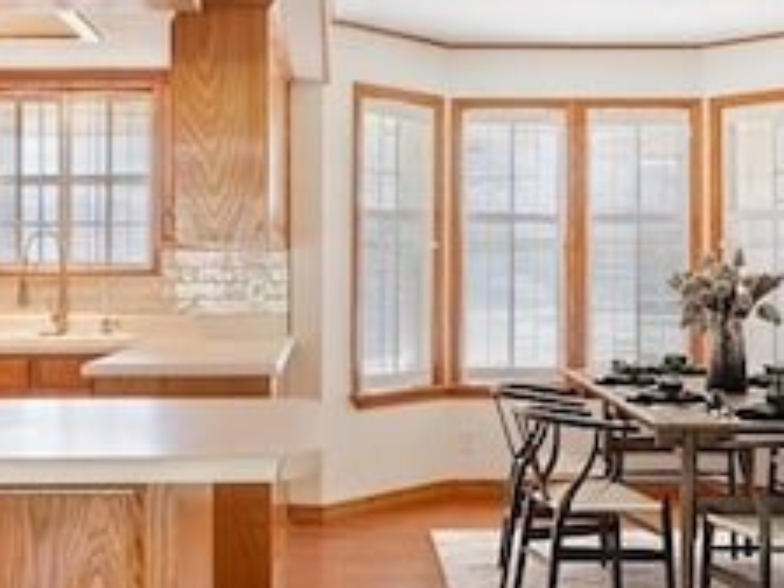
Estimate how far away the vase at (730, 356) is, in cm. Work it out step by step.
Edges: (727, 319), (728, 394)
True size ~ 27.5 cm
Size in the image = sqrt((728 - 727)**2 + (394 - 319)**2) = 75 px
Focal length ~ 1360 px
Depth = focal length * true size / size in the image = 1360 * 27.5 / 75 = 498.7 cm
